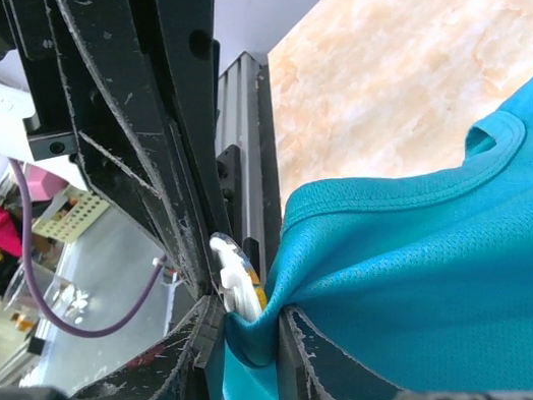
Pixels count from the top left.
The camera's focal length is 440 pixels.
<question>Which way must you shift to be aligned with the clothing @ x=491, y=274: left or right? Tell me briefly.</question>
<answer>Right for the clothing @ x=491, y=274.</answer>
